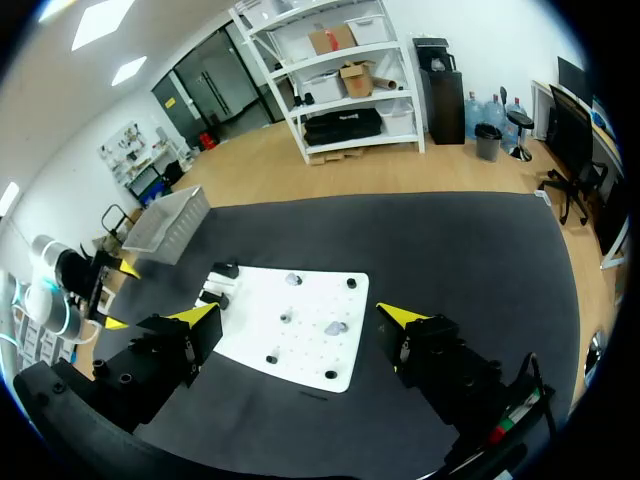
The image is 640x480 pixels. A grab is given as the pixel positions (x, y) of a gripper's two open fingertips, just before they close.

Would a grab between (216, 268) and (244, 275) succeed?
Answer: Yes

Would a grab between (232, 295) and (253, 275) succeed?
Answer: No

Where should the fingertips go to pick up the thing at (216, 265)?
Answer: [[225, 290], [242, 256]]

